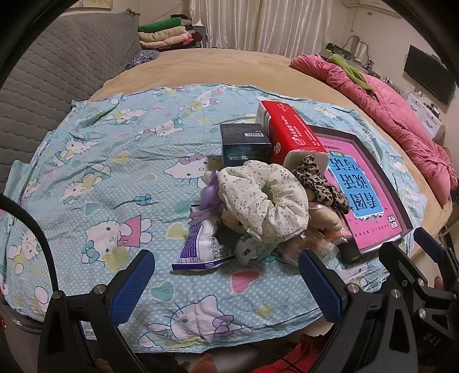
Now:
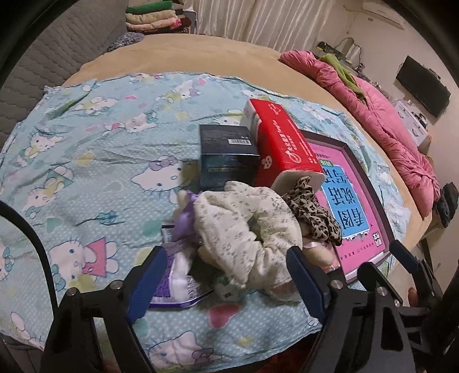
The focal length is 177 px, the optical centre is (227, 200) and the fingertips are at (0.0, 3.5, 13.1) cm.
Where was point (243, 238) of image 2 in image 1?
[256, 196]
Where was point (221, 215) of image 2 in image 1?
[239, 180]
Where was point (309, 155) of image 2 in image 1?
[313, 140]
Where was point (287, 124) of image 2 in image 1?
[294, 118]
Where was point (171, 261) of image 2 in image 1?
[199, 226]
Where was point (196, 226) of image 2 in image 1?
[219, 192]
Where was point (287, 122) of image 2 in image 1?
[294, 117]
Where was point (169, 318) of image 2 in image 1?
[194, 282]
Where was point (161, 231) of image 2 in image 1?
[191, 209]
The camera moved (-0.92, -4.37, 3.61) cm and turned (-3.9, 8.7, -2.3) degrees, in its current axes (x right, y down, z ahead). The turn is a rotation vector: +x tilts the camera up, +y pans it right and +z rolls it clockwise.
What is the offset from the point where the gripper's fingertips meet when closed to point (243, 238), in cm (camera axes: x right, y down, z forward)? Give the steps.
Same point in image 1: (256, 196)
Lens distortion: small
Without the rotation = (256, 196) rotated by (3.9, -8.7, 2.3) degrees = (229, 185)
Disparity in y = 185 - 238 = -53 px
Pixels from centre = 185 - 200 = -15 px
Depth = (focal length × move down - pixels from centre × move ahead) / disparity = (177 × (-4.37) - (-15) × 3.61) / (-53) = (-773.49 - (-54.15)) / (-53) = -719.34 / (-53) = 13.6 cm
Right of the camera = (x - centre x) × depth / focal length = (243 - 227) × 13.6 / 177 = 1.2 cm
Down from the camera = (y - centre y) × depth / focal length = (238 - 200) × 13.6 / 177 = 2.9 cm
Offset = (right, down, depth) - fingertips = (1.2, 2.9, 13.6) - (0.0, 3.5, 13.1) = (1.2, -0.6, 0.5) cm
Between the fingers? maybe
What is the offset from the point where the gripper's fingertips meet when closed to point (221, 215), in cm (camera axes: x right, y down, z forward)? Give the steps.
Same point in image 1: (239, 180)
Lens distortion: small
Without the rotation = (239, 180) rotated by (3.9, -8.7, 2.3) degrees = (213, 168)
Disparity in y = 168 - 215 = -47 px
Pixels from centre = 168 - 200 = -32 px
Depth = (focal length × move down - pixels from centre × move ahead) / disparity = (177 × (-4.37) - (-32) × 3.61) / (-47) = (-773.49 - (-115.52)) / (-47) = -657.97 / (-47) = 14.0 cm
Right of the camera = (x - centre x) × depth / focal length = (221 - 227) × 14.0 / 177 = -0.5 cm
Down from the camera = (y - centre y) × depth / focal length = (215 - 200) × 14.0 / 177 = 1.2 cm
Offset = (right, down, depth) - fingertips = (-0.5, 1.2, 14.0) - (0.0, 3.5, 13.1) = (-0.5, -2.3, 0.9) cm
Between the fingers? no
